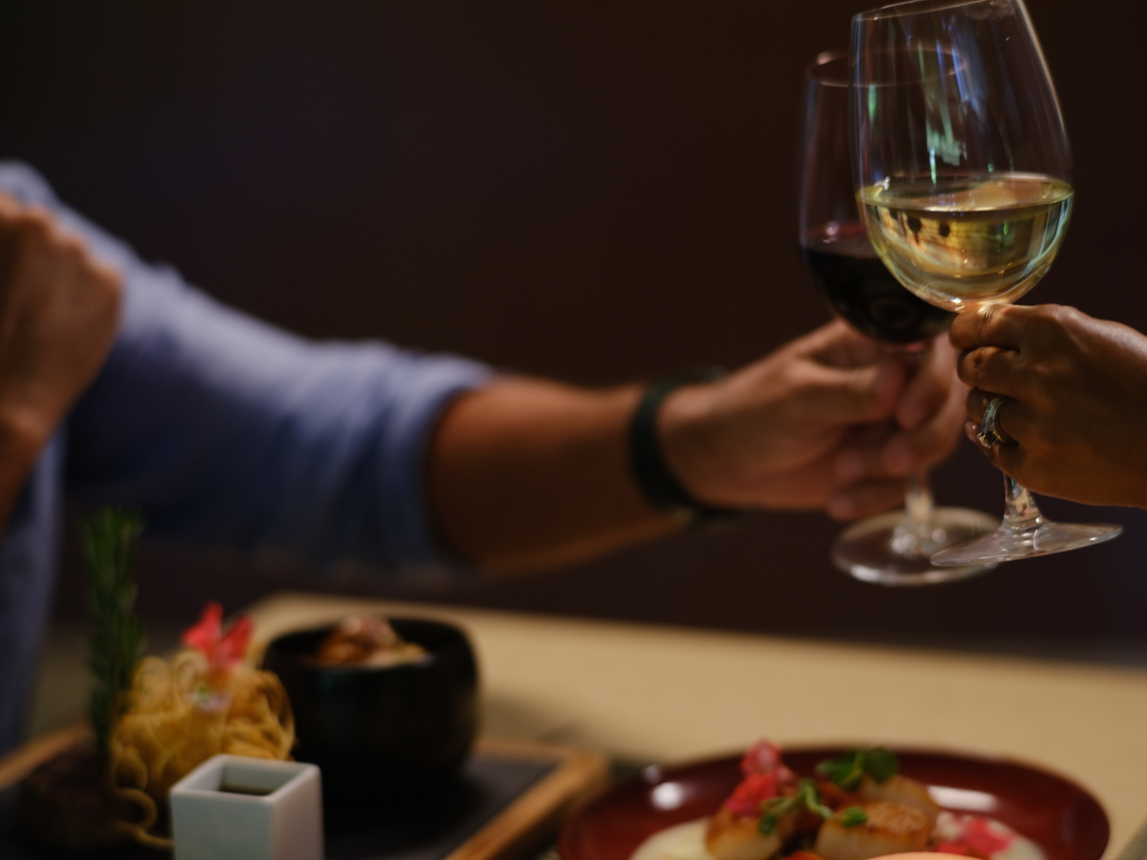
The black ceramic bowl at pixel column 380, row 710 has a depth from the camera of 0.891 meters.
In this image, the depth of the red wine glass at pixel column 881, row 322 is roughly 0.933 meters.
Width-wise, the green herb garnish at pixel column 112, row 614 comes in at 0.021 meters.
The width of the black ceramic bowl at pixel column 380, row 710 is 0.081 meters.
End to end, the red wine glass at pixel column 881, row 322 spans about 0.235 meters.
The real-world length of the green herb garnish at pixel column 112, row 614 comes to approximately 0.109 meters.
